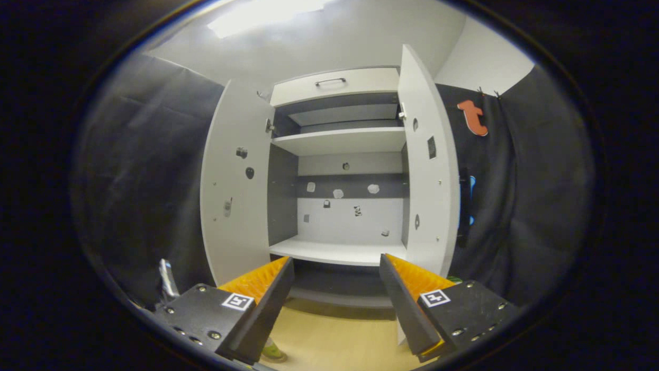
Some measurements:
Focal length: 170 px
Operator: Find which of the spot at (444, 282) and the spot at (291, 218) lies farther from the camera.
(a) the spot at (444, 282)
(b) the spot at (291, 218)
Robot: b
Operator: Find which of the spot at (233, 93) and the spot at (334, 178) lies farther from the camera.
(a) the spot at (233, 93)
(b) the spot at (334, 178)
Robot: b
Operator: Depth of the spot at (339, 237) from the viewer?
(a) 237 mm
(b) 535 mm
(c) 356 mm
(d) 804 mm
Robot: d
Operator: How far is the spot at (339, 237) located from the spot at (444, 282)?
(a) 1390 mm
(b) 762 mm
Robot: b
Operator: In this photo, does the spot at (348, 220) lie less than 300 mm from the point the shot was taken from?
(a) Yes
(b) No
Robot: b
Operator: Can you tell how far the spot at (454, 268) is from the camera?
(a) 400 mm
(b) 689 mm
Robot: b
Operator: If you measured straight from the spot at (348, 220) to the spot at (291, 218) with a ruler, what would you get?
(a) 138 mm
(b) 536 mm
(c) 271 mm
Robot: c
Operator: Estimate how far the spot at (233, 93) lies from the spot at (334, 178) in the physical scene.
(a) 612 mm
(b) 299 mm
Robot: a
